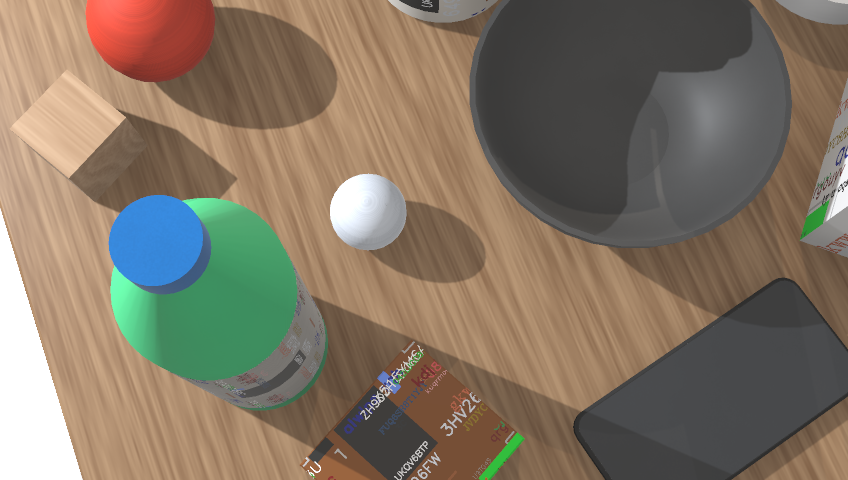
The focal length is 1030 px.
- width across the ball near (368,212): 0.038 m
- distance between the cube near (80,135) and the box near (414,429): 0.225 m
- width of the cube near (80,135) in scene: 0.057 m
